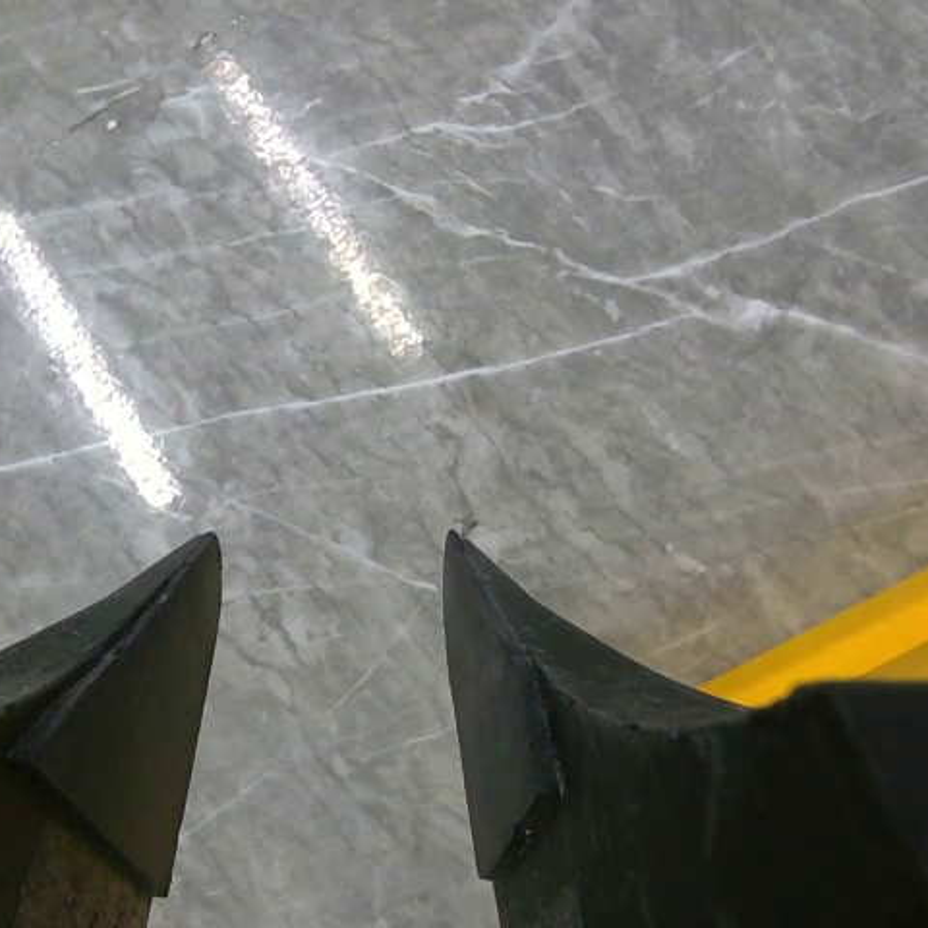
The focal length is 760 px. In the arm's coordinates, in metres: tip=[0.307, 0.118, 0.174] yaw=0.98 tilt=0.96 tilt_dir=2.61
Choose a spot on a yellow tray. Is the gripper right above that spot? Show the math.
Yellow tray: pixel (901, 637)
Going straight down, the gripper lands at: (382, 537)
Gap right in the picture ≈ 0.165 m
Gap up in the picture ≈ -0.030 m
Picture right, in the arm's axes = (cos(yaw), sin(yaw)) = (cos(0.98), sin(0.98)) = (0.557, 0.830)
Picture up, in the arm's axes = (-sin(yaw), cos(yaw)) = (-0.830, 0.557)
Move = gap right × picture right + gap up × picture up = 0.165 × (0.557, 0.830) + (-0.030) × (-0.830, 0.557) = (0.117, 0.120) m
Target = tip + move = (0.307, 0.118) + (0.117, 0.120) = (0.424, 0.238) m
Distance to move = √(0.117² + 0.120²) = 0.168 m
Lined up (within 0.02 m)? 0.168 ≥ 0.02, so no
